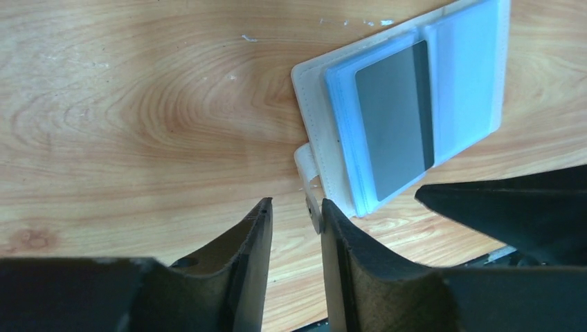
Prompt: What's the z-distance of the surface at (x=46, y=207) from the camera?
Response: Roughly 12.2cm.

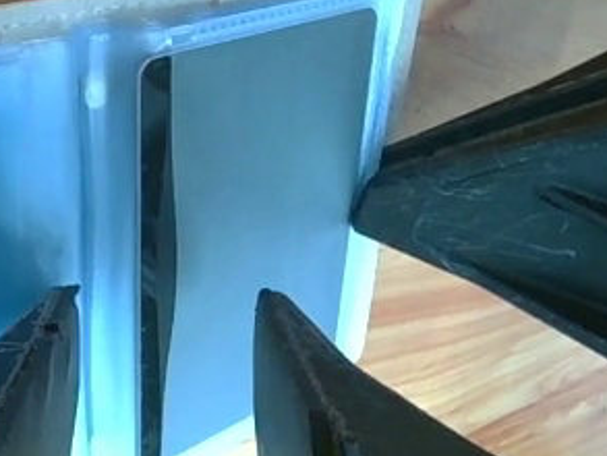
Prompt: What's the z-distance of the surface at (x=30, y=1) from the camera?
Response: Roughly 12.7cm.

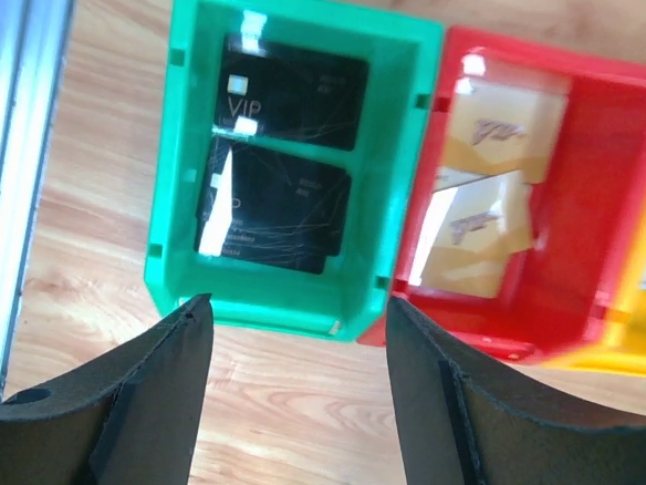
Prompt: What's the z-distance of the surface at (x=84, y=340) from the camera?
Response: Roughly 31.5cm.

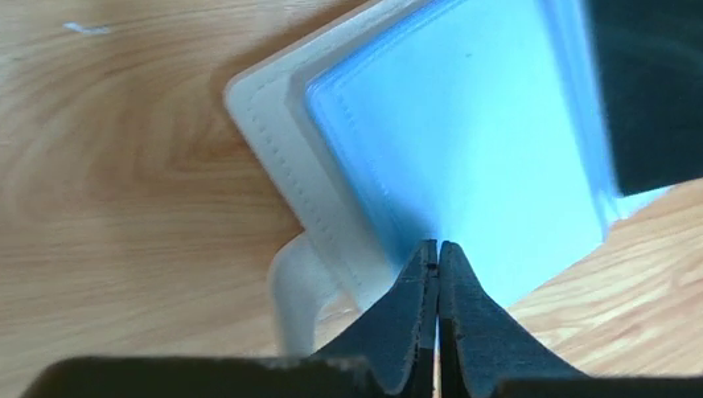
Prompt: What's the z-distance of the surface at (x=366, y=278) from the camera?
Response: Roughly 15.2cm.

